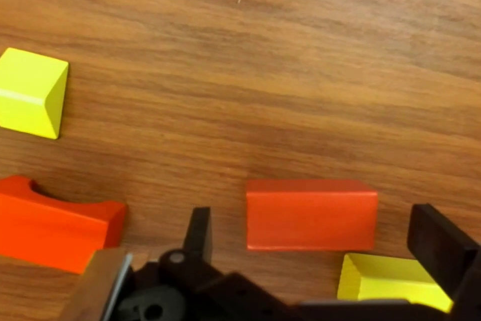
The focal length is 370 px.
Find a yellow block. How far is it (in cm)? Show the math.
Location: (22, 87)
Edges: (14, 130), (32, 53)
Size in the image = sqrt((32 - 14)^2 + (130 - 53)^2) = 79 px
Actual size: about 3.9 cm
Depth = focal length * actual size / size in the image = 370 * 3.9 / 79 = 18.3 cm
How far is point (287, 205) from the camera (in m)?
0.168
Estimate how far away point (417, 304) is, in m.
0.098
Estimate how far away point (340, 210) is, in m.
0.167
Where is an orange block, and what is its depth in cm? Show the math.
Location: (42, 230)
Edges: (37, 263), (52, 198)
Size in the image = sqrt((52 - 37)^2 + (263 - 198)^2) = 67 px
Actual size: about 3.1 cm
Depth = focal length * actual size / size in the image = 370 * 3.1 / 67 = 17.1 cm
